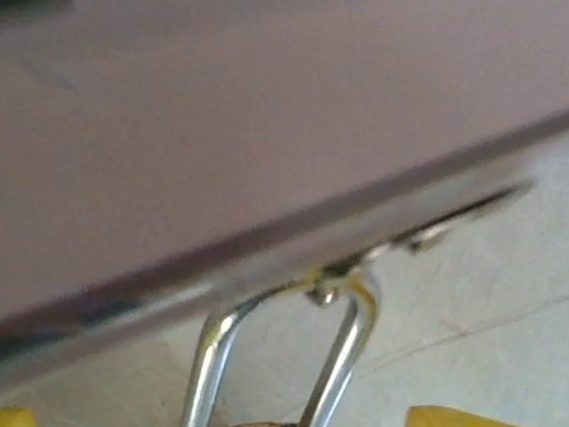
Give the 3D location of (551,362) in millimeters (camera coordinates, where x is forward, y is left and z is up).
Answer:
(158, -67, -38)

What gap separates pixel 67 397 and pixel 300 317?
5.1 centimetres

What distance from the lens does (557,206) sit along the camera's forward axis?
16.2 cm

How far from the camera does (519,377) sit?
0.503ft

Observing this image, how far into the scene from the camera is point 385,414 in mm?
136

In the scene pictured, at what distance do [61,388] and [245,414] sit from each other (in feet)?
0.12

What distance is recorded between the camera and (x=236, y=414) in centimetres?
12.2

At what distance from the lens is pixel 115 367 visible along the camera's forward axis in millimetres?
112

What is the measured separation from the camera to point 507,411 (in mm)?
151

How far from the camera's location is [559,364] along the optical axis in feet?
0.52

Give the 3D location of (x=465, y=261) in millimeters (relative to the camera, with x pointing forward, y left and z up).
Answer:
(149, -43, -12)

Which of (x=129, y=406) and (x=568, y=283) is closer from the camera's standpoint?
(x=129, y=406)

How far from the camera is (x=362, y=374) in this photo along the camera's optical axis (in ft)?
0.44

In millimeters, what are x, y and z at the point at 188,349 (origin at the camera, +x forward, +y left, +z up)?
(118, 19, -27)

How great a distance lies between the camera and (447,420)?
0.285 ft

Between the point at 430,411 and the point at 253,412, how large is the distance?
45 millimetres

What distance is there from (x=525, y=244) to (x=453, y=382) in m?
0.04

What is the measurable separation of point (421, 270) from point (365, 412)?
0.04 metres
